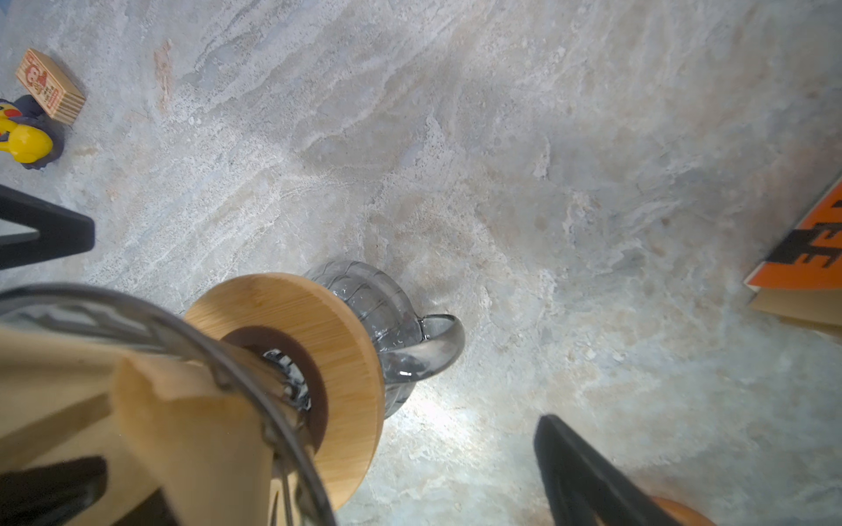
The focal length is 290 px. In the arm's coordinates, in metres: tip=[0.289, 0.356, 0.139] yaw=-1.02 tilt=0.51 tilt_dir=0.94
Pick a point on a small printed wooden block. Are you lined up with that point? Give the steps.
Small printed wooden block: at (51, 95)
Where the gripper would land: (432, 335)
Error right in the picture ≈ -0.338 m
Error up in the picture ≈ 0.193 m
Picture right, in the arm's axes = (cos(yaw), sin(yaw)) = (cos(-1.02), sin(-1.02)) = (0.523, -0.852)
Picture up, in the arm's axes = (-sin(yaw), cos(yaw)) = (0.852, 0.523)
Move = error right × picture right + error up × picture up = -0.338 × (0.523, -0.852) + 0.193 × (0.852, 0.523) = (-0.012, 0.389) m
Target = tip + move = (0.289, 0.356) + (-0.012, 0.389) = (0.277, 0.745) m
Length of the move = √((-0.012)² + 0.389²) = 0.389 m
Lined up (within 0.02 m)? 0.389 ≥ 0.02, so no
